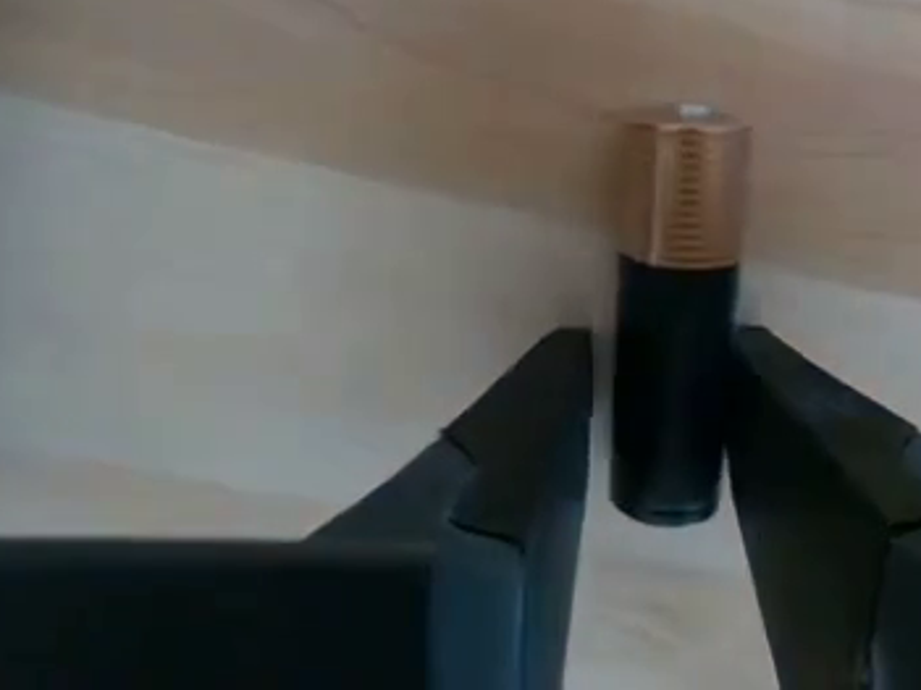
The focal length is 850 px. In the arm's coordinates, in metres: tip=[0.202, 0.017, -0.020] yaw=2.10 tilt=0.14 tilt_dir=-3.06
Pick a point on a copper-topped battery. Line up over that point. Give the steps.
Copper-topped battery: at (675, 313)
Spot straight below the gripper: (645, 373)
Error right in the image ~ 0.001 m
Error up in the image ~ 0.013 m
Image right, in the arm's axes = (cos(yaw), sin(yaw)) = (cos(2.10), sin(2.10)) = (-0.505, 0.863)
Image up, in the arm's axes = (-sin(yaw), cos(yaw)) = (-0.863, -0.505)
Move = error right * image right + error up * image up = 0.001 * (-0.505, 0.863) + 0.013 * (-0.863, -0.505) = (-0.012, -0.006) m
New position = tip + move = (0.202, 0.017) + (-0.012, -0.006) = (0.190, 0.011) m
Length of the move = sqrt((-0.012)**2 + (-0.006)**2) = 0.013 m
Lined up already (within 0.02 m)? 0.013 < 0.02, so yes
